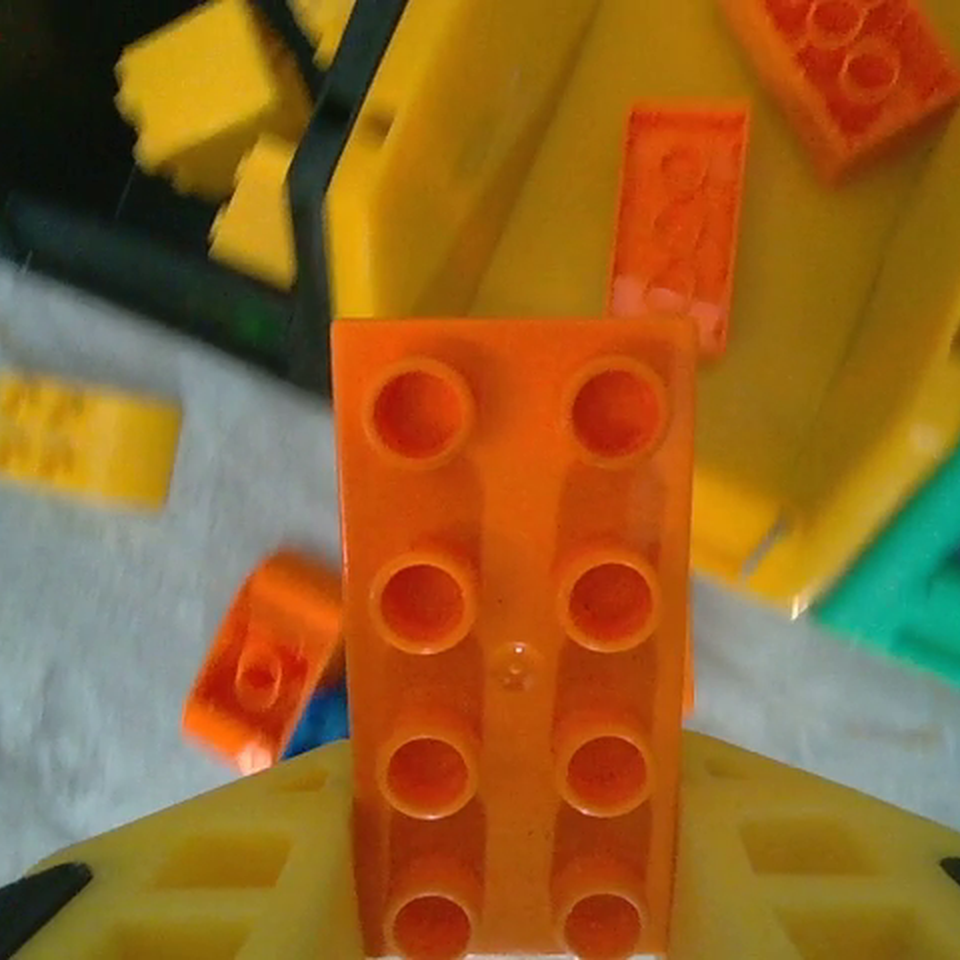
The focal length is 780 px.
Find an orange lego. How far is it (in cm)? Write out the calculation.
Location: (517, 451)
Edge pixels: (347, 640), (687, 637)
Size in the image = √((687 − 347)² + (640 − 637)²) = 340 px
True size ≈ 3.0 cm
Distance from the camera = focal length × true size / size in the image = 780 × 3.0 / 340 = 6.9 cm
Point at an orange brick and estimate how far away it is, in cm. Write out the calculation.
Location: (277, 649)
Edge pixels: (226, 757), (321, 567)
Size in the image = √((321 − 226)² + (757 − 567)²) = 212 px
True size ≈ 5.7 cm
Distance from the camera = focal length × true size / size in the image = 780 × 5.7 / 212 = 21.0 cm
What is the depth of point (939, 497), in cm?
13.6
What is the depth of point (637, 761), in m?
0.071
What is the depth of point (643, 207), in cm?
20.2
